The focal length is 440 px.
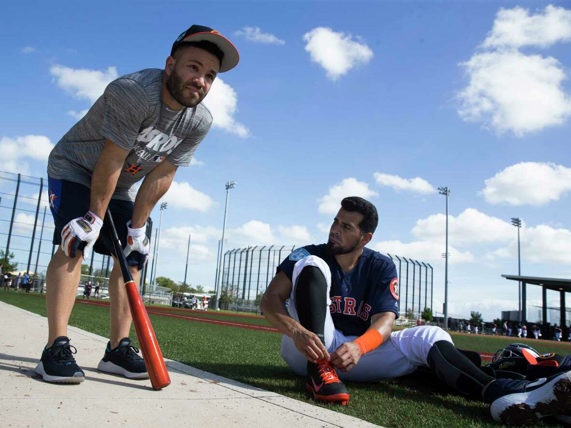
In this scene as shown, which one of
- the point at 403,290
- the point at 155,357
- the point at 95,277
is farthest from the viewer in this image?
the point at 403,290

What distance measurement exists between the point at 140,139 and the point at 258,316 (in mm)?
32516

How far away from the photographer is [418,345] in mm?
2689

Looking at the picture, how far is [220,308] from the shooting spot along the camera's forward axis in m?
48.7

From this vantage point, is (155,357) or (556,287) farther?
(556,287)

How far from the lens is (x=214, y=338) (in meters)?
6.18

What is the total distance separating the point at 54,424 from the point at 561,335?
140 ft

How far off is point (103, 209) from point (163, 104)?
0.69m

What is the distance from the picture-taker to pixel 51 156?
272 centimetres

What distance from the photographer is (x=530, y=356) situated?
2905 millimetres

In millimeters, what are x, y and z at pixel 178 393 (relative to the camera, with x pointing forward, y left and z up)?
(2135, 520, -874)

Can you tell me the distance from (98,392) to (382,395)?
1.63 metres

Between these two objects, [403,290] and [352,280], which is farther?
[403,290]

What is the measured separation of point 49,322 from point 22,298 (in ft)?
48.7

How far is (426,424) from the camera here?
1988mm

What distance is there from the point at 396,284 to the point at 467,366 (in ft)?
2.36

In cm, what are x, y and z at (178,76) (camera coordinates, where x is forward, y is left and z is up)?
(248, 61, 78)

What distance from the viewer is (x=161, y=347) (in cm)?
415

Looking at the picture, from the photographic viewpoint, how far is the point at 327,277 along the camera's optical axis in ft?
8.57

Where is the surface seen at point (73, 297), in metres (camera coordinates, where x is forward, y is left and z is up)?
(2.51, 1.21, -0.48)

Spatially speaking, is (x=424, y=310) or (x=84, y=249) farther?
(x=424, y=310)

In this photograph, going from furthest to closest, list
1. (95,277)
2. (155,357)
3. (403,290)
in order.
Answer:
(403,290)
(95,277)
(155,357)

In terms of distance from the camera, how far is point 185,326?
848 centimetres
